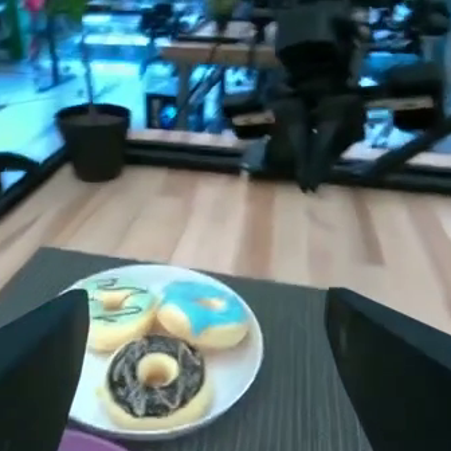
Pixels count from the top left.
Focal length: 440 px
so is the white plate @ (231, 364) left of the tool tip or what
no
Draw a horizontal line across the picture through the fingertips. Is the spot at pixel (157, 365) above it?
No.
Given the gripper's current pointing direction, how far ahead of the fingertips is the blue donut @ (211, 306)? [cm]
23.6 centimetres in the pointing direction.
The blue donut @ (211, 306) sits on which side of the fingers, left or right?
I'm going with right.
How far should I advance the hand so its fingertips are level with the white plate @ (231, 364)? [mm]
That'd be 210 millimetres.
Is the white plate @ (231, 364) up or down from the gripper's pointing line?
You'd move down.
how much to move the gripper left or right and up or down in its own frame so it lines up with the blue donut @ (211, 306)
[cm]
Go 2.4 centimetres to the right and 13.1 centimetres down.
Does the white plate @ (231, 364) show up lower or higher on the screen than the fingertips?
In the camera image, the white plate @ (231, 364) appears lower than the fingertips.
